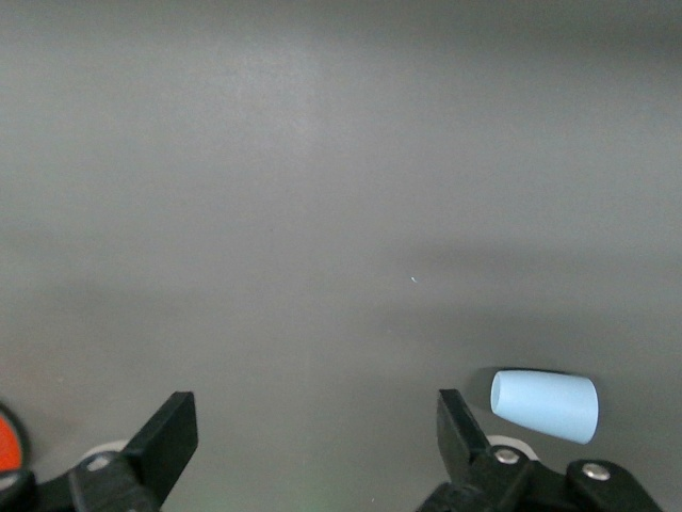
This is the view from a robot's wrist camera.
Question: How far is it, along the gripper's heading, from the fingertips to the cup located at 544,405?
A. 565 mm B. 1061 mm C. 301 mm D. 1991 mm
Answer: C.

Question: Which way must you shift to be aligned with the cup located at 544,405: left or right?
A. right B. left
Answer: A.

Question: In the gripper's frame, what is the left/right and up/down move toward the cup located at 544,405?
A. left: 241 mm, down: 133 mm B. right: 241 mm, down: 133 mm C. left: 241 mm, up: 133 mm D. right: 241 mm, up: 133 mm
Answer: B.

